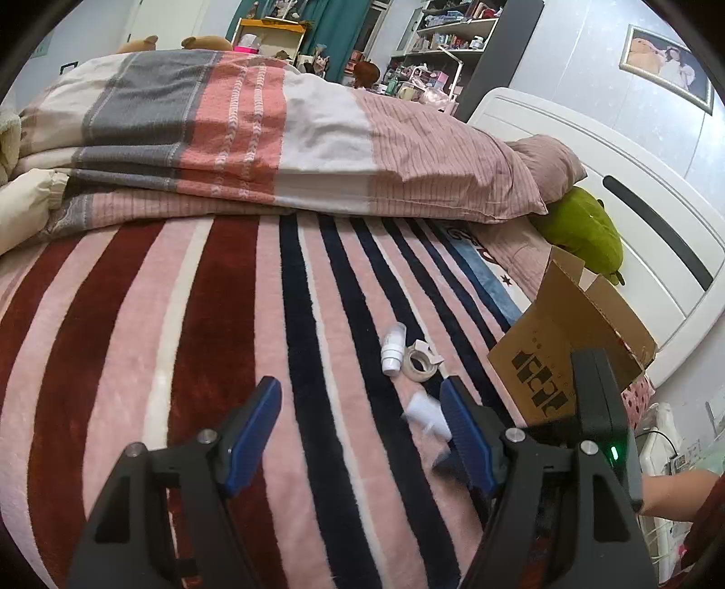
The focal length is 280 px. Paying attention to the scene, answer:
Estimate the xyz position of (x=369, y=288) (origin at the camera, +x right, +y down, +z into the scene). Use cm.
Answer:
(1.0, -2.3, 37.3)

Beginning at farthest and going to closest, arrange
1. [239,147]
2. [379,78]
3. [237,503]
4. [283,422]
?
[379,78] > [239,147] > [283,422] > [237,503]

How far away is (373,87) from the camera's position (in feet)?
5.475

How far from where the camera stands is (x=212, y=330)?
0.238 meters

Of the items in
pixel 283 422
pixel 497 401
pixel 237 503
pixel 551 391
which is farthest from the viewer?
pixel 497 401

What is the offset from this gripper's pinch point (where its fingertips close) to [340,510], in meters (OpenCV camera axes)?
(-0.015, 0.116, 0.034)

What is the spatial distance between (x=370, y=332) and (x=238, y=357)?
0.486 feet

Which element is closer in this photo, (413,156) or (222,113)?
(222,113)

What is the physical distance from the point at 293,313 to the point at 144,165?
1.045ft

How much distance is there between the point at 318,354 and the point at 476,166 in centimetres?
50.5

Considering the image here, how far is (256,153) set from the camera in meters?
0.358

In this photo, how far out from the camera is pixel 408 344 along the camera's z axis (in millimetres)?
319

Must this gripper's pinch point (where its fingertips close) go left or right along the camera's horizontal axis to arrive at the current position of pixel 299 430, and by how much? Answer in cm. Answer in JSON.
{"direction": "left", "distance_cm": 5.0}

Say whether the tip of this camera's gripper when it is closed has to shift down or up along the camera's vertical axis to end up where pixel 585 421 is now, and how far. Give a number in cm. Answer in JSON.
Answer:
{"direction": "down", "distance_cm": 2.4}

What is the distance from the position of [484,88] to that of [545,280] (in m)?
1.501

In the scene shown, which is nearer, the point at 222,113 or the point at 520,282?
the point at 222,113

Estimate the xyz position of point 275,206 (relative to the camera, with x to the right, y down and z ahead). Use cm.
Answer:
(-14.1, -16.3, 42.0)

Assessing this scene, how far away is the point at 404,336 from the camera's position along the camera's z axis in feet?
1.000

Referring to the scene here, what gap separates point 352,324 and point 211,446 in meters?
0.249

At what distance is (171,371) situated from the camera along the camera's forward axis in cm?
19.1

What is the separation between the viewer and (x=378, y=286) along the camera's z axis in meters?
0.383

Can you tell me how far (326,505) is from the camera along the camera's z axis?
0.164m

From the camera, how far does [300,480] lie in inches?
6.81

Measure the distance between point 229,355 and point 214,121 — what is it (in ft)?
1.139

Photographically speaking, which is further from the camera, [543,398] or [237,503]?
[543,398]

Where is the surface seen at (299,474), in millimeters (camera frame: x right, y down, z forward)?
(-46, 125, 176)

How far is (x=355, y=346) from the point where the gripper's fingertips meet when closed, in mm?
160
